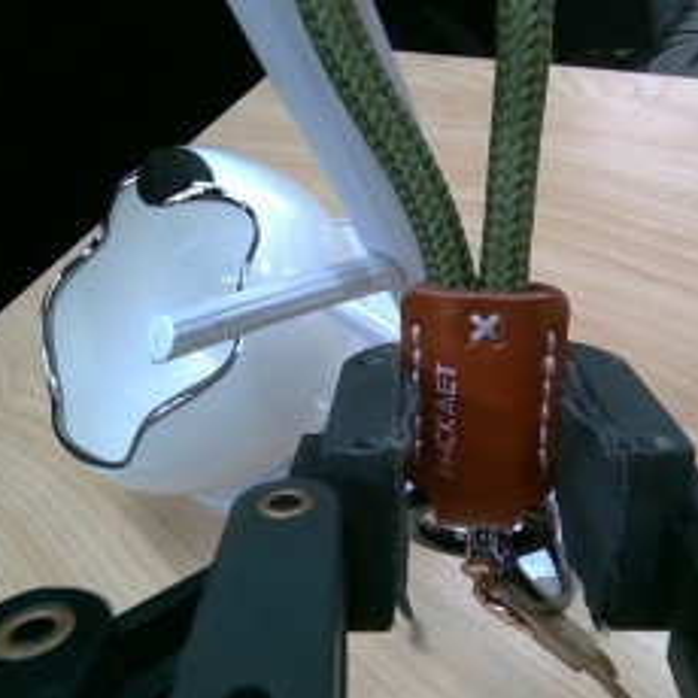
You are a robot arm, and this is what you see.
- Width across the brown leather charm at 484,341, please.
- Approximately 0.7 in.
